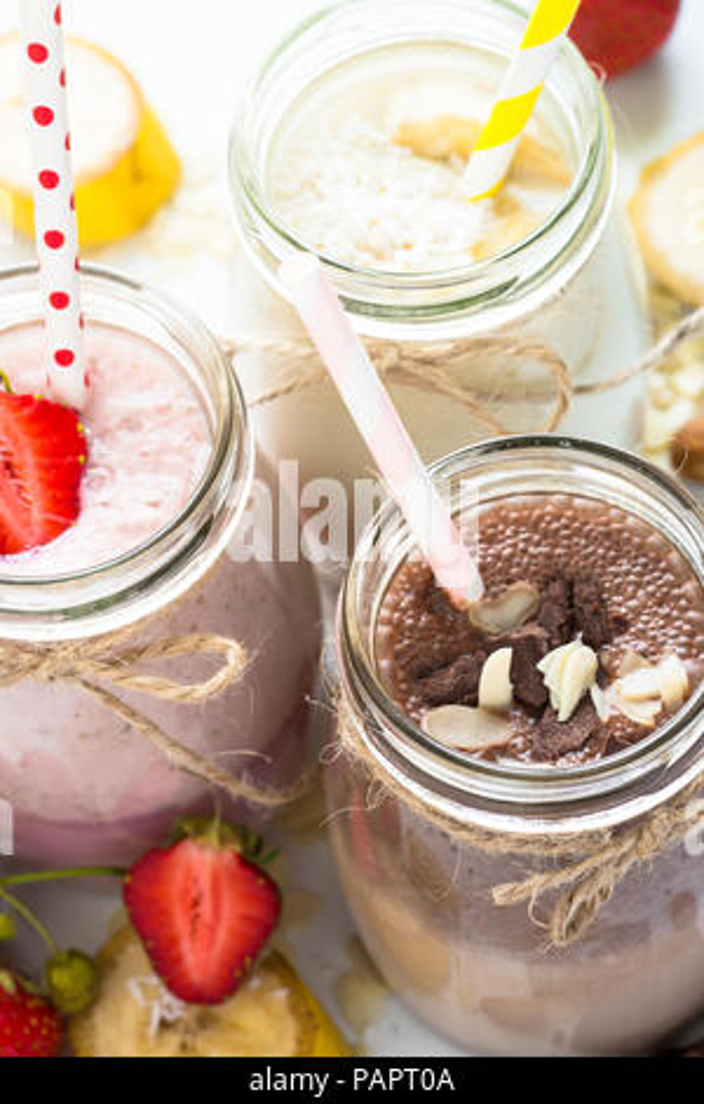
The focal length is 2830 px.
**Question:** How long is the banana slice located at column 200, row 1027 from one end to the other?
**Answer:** It comes to about 0.049 m.

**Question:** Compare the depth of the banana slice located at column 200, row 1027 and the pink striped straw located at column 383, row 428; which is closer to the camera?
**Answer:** I'd say the pink striped straw.

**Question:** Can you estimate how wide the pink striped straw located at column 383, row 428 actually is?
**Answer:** I'd estimate 0.006 m.

